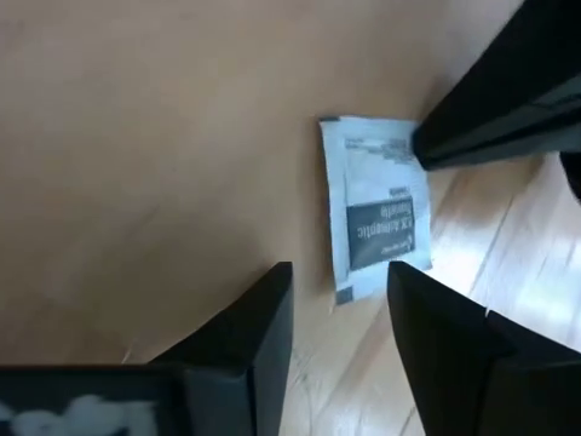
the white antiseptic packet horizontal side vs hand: right
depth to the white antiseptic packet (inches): 5.1
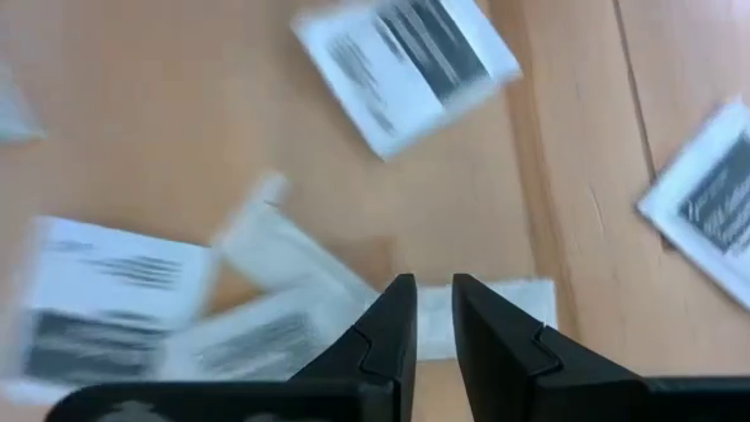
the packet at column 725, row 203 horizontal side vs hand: right
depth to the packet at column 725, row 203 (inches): 5.3
